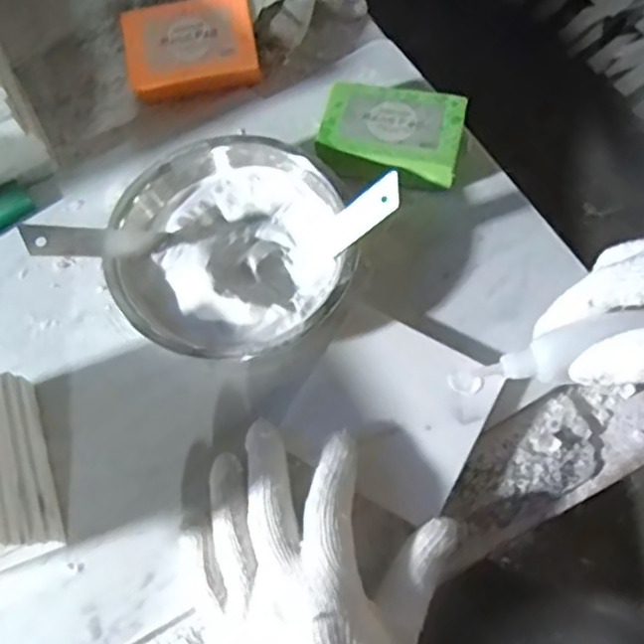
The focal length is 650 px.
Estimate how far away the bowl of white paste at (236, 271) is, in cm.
40.6
